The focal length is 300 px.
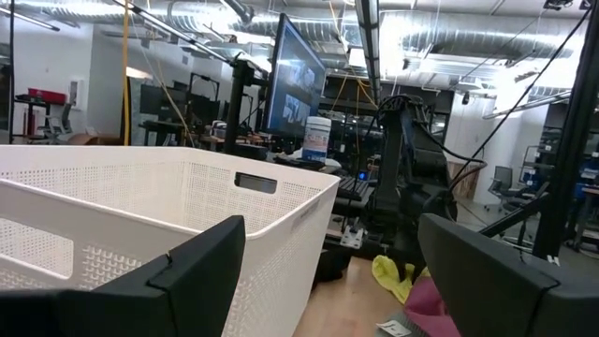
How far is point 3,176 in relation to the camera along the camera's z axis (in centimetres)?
28.9

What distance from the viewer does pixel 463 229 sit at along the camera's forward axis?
0.09 metres

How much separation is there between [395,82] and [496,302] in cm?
620.1

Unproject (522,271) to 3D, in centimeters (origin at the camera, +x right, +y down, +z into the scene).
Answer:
(4.7, 2.1, 6.4)

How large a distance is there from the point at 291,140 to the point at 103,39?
5663 millimetres

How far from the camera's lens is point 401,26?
4219 mm

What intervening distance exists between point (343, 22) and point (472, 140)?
10.539 feet

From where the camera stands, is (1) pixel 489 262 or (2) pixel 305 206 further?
(2) pixel 305 206

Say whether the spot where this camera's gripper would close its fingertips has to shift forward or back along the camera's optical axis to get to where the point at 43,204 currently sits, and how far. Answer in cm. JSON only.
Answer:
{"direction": "forward", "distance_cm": 6.4}

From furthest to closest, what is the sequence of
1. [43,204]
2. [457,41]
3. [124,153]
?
[457,41] → [124,153] → [43,204]

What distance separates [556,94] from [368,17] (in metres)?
3.87

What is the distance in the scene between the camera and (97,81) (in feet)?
17.30

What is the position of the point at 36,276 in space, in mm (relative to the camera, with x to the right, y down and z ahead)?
(-164, 65, 185)

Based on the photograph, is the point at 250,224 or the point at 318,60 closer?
the point at 250,224

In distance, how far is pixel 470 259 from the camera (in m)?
0.08

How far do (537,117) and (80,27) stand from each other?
8.08 m

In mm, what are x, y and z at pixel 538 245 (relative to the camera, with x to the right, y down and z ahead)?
(530, 166, 672)

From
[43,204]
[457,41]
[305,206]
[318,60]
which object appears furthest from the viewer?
[457,41]

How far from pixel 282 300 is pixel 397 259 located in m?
0.38

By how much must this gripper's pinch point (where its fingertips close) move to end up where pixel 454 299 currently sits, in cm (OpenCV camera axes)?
(3.3, 1.7, -2.4)

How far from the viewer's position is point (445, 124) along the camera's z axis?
221.81 inches

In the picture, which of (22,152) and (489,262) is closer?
(489,262)

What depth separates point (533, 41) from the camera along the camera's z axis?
3852 mm

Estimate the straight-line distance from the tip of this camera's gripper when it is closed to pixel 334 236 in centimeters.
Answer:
74.4

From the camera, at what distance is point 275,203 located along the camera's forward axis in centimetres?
51.7

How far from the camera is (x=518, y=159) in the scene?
5426 millimetres

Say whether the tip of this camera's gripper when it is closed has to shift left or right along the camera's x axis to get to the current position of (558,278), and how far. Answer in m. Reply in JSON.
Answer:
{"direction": "right", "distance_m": 0.042}
